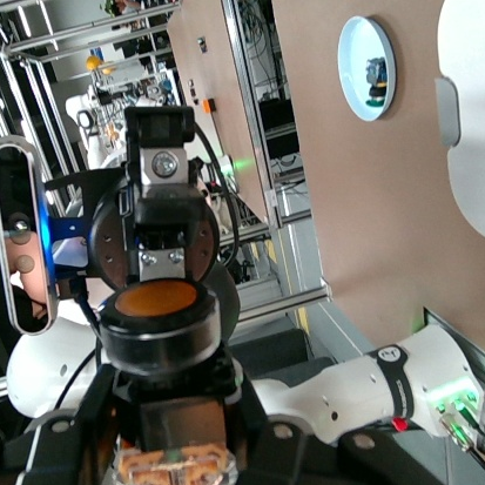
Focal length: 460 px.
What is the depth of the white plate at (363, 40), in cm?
79.2
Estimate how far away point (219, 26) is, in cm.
196.9
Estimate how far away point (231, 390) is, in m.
0.134
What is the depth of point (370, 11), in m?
0.765
